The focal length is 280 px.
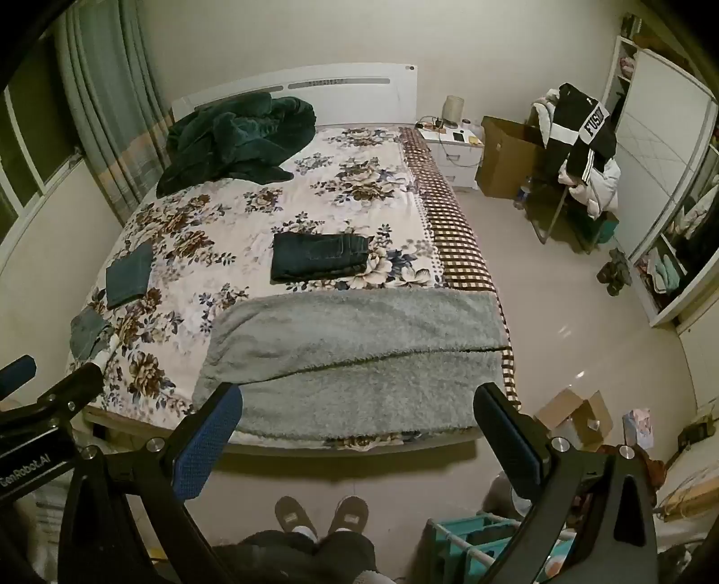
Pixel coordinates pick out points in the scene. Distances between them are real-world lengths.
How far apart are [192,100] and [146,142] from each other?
1.777ft

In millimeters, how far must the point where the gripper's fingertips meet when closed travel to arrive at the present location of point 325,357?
770

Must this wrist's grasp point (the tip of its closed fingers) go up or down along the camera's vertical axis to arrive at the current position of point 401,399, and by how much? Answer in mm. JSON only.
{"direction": "down", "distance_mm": 258}

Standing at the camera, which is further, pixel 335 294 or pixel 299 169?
pixel 299 169

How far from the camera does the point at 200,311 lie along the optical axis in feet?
3.263

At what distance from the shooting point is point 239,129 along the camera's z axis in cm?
140.5

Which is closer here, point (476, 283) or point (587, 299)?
point (476, 283)

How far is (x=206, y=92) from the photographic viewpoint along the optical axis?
5.300ft

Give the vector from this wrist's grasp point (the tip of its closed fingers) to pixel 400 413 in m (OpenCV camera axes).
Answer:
(0.143, 0.297, 0.695)

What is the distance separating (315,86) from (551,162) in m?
1.905

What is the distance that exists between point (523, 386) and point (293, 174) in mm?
1802

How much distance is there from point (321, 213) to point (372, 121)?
1.343 metres

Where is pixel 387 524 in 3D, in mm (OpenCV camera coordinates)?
(159, 1025, 1020)

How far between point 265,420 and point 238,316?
388 mm

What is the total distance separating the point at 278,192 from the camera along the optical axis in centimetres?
138.7

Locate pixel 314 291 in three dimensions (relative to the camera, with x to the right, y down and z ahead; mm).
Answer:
(-140, -52, 999)

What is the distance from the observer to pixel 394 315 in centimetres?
94.7

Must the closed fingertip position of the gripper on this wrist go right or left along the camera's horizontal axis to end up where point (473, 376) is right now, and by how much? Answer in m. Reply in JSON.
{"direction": "right", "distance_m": 0.402}

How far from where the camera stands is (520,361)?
4.646 ft

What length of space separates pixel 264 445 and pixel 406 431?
1.480ft

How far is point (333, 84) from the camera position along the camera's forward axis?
5.554 ft

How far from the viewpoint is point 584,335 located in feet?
4.877

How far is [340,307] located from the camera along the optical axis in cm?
96.6

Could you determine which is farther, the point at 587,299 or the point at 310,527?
the point at 587,299

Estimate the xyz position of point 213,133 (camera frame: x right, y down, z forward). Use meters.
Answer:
(-0.908, -1.119, 1.393)
